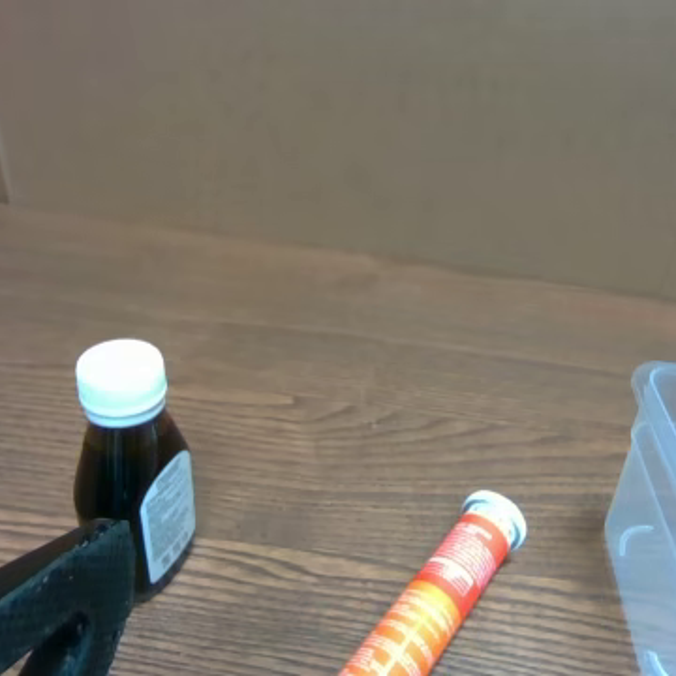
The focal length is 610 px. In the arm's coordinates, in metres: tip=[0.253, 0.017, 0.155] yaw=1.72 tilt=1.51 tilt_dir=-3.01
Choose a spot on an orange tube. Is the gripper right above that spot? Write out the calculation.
Orange tube: pixel (402, 648)
Where the gripper would land: below the picture
Error right in the picture ≈ 0.013 m
Error up in the picture ≈ 0.073 m
Picture right, in the arm's axes = (cos(yaw), sin(yaw)) = (cos(1.72), sin(1.72)) = (-0.149, 0.989)
Picture up, in the arm's axes = (-sin(yaw), cos(yaw)) = (-0.989, -0.149)
Move = error right · picture right + error up · picture up = 0.013 · (-0.149, 0.989) + 0.073 · (-0.989, -0.149) = (-0.074, 0.002) m
Target = tip + move = (0.253, 0.017) + (-0.074, 0.002) = (0.179, 0.019) m
Length of the move = √((-0.074)² + 0.002²) = 0.074 m
Lined up (within 0.02 m)? 0.074 ≥ 0.02, so no
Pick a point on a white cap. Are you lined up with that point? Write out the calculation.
White cap: pixel (122, 368)
Where the gripper would land: below the picture
Error right in the picture ≈ -0.099 m
Error up in the picture ≈ 0.116 m
Picture right, in the arm's axes = (cos(yaw), sin(yaw)) = (cos(1.72), sin(1.72)) = (-0.149, 0.989)
Picture up, in the arm's axes = (-sin(yaw), cos(yaw)) = (-0.989, -0.149)
Move = error right · picture right + error up · picture up = -0.099 · (-0.149, 0.989) + 0.116 · (-0.989, -0.149) = (-0.100, -0.115) m
Target = tip + move = (0.253, 0.017) + (-0.100, -0.115) = (0.153, -0.098) m
Length of the move = √((-0.100)² + (-0.115)²) = 0.152 m
Lined up (within 0.02 m)? 0.152 ≥ 0.02, so no
